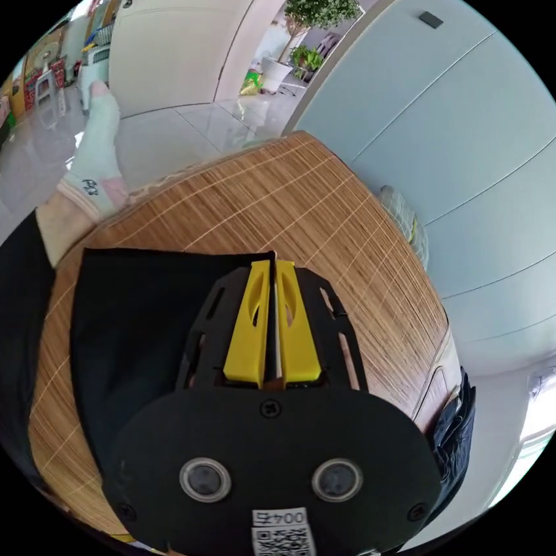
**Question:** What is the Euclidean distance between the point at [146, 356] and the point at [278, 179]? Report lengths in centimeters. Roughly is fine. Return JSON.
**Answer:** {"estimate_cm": 34}

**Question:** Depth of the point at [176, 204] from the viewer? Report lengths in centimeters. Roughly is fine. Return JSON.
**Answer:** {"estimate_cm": 23}

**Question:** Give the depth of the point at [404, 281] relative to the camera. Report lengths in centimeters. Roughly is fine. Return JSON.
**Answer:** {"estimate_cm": 38}

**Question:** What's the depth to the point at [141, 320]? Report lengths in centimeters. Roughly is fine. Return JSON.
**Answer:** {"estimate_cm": 18}

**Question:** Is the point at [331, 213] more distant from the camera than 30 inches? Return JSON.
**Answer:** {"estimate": false}

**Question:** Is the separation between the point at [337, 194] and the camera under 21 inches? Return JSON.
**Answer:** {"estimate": true}

